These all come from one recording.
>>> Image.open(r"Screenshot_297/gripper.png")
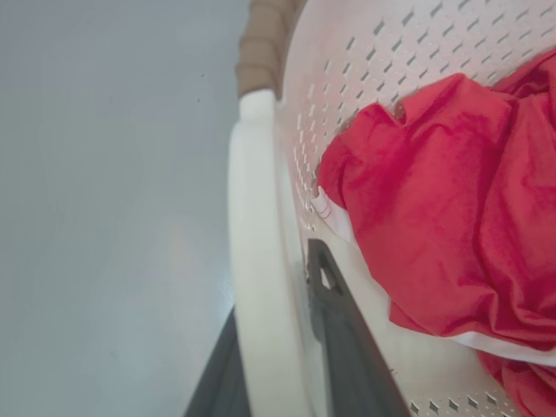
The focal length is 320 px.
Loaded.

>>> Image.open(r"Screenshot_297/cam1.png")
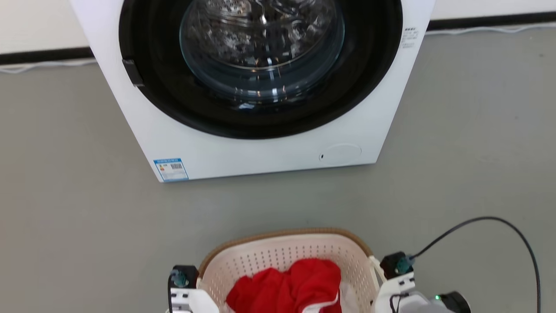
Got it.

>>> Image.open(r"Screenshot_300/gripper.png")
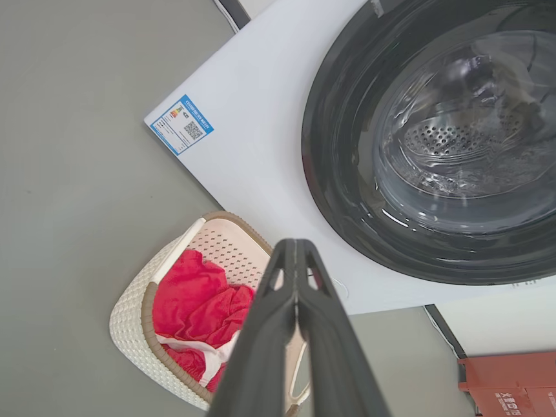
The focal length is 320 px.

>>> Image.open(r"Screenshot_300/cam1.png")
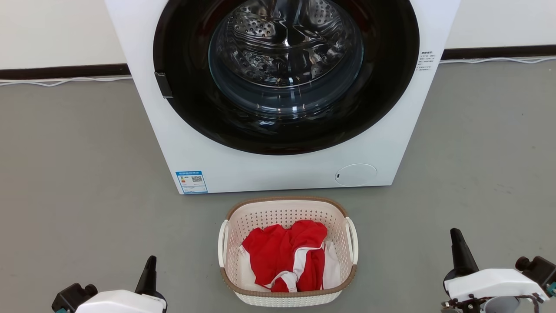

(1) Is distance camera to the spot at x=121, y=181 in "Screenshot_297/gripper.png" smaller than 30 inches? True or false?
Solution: true
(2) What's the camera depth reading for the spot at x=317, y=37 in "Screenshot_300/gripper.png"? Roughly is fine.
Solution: Somewhere near 15 inches.
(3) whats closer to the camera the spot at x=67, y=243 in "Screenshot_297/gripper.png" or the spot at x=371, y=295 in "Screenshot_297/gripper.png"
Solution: The spot at x=371, y=295 in "Screenshot_297/gripper.png" is closer to the camera.
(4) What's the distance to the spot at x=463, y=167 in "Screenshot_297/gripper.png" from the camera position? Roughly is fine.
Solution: 7 inches from the camera.
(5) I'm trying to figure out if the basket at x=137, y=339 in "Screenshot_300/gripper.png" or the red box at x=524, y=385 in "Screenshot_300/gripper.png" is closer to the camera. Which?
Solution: I'd say the basket.
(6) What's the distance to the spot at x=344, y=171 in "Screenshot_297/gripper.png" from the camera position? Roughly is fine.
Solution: Somewhere near 7 inches.
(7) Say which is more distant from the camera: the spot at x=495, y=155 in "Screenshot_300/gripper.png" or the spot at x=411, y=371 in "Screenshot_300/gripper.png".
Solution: the spot at x=411, y=371 in "Screenshot_300/gripper.png"
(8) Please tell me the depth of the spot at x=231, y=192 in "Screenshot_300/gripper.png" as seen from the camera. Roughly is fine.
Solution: Around 24 inches.
